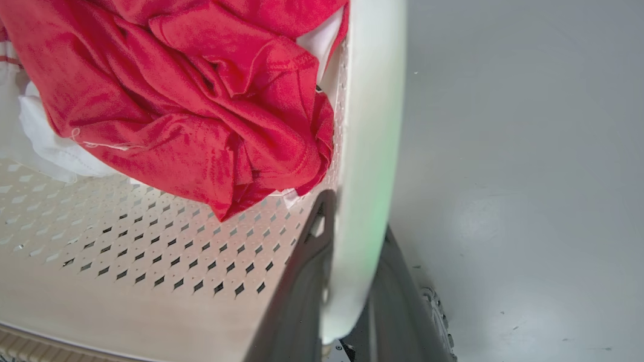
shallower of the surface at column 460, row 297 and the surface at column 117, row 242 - The surface at column 117, row 242.
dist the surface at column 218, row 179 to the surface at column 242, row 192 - 21 mm.
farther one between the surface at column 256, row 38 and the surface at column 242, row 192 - The surface at column 242, row 192.
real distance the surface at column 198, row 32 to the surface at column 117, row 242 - 146 mm.
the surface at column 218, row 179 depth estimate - 197 mm.
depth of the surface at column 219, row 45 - 172 mm.
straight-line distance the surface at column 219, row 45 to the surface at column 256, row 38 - 21 mm.
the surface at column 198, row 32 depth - 169 mm.
